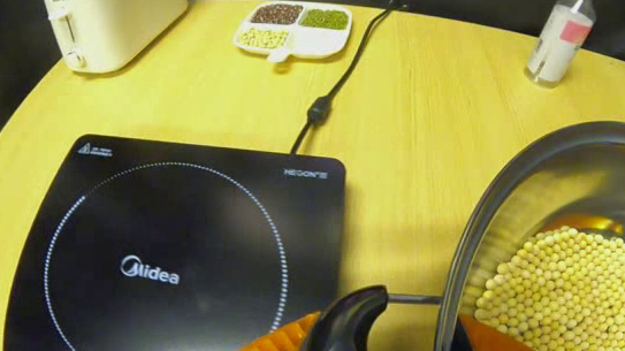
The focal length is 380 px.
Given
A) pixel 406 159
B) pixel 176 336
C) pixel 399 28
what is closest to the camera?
pixel 176 336

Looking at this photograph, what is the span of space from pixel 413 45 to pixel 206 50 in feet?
0.994

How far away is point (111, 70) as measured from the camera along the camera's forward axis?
456 millimetres

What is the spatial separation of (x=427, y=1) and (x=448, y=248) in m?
0.480

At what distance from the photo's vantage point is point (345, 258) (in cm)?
29.5

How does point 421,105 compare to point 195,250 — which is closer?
point 195,250

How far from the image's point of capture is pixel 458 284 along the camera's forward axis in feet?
0.360

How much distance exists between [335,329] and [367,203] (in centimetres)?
22.3

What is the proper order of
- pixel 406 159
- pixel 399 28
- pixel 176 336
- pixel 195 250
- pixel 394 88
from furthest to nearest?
pixel 399 28
pixel 394 88
pixel 406 159
pixel 195 250
pixel 176 336

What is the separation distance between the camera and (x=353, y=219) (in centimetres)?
31.9

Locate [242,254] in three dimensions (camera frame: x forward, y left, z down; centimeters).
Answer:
(24.0, 4.9, 6.0)

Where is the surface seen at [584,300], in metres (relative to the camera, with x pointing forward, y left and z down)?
(0.147, -0.141, 0.080)

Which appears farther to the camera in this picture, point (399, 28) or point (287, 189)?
point (399, 28)

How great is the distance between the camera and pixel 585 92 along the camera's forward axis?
0.432 meters

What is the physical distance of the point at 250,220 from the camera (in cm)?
25.6

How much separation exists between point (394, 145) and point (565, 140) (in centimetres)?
23.6

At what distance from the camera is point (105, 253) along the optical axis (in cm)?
23.8

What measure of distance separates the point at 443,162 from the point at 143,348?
327 mm

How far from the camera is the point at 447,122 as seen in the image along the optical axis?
39.2cm

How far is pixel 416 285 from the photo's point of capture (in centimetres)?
27.7

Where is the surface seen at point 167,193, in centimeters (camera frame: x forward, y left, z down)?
(26.9, 11.3, 1.6)

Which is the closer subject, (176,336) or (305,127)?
(176,336)

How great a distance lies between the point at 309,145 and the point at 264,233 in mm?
151
